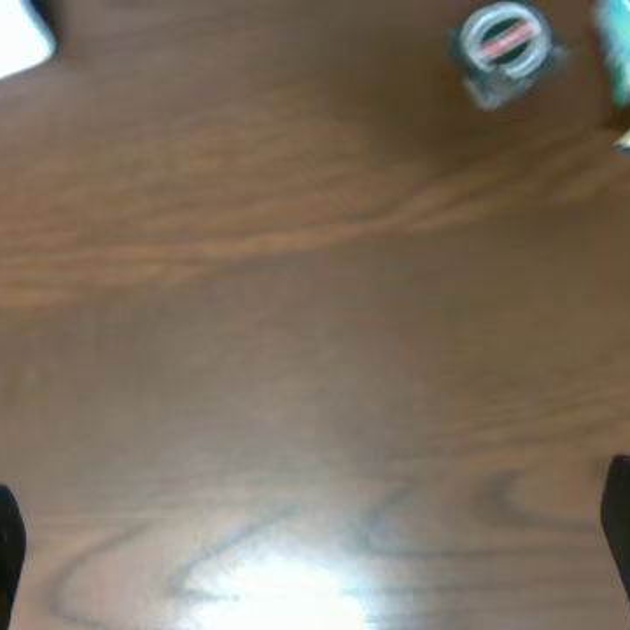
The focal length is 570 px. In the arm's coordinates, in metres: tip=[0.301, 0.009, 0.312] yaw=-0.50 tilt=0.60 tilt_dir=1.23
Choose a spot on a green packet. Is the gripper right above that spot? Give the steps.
Green packet: pixel (625, 35)
Spot straight below the gripper: (345, 433)
Offset right in the picture ≈ 0.197 m
Offset up in the picture ≈ 0.274 m
Picture right, in the arm's axes = (cos(yaw), sin(yaw)) = (cos(-0.50), sin(-0.50)) = (0.878, -0.479)
Picture up, in the arm's axes = (-sin(yaw), cos(yaw)) = (0.479, 0.878)
Move = offset right × picture right + offset up × picture up = 0.197 × (0.878, -0.479) + 0.274 × (0.479, 0.878) = (0.304, 0.146) m
Goal = tip + move = (0.301, 0.009) + (0.304, 0.146) = (0.605, 0.155) m
Length of the move = √(0.304² + 0.146²) = 0.337 m
Lined up (within 0.02 m)? 0.337 ≥ 0.02, so no
